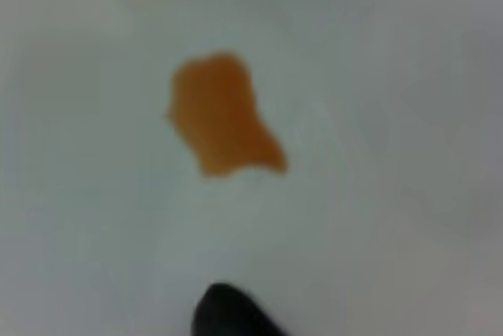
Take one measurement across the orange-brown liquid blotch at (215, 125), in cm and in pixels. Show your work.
True size ≈ 3.2 cm
Edge pixels: (184, 140), (256, 108)
Apparent size = √((256 - 184)² + (140 - 108)²) = 79 px
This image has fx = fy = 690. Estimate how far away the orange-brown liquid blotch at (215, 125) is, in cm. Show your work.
Depth = focal length × true size / apparent size = 690 × 3.2 / 79 = 27.9 cm
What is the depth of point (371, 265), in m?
0.251
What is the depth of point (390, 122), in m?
0.277
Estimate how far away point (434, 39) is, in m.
0.296
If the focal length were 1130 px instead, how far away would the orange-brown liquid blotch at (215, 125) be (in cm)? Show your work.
Depth = focal length × true size / apparent size = 1130 × 3.2 / 79 = 45.8 cm
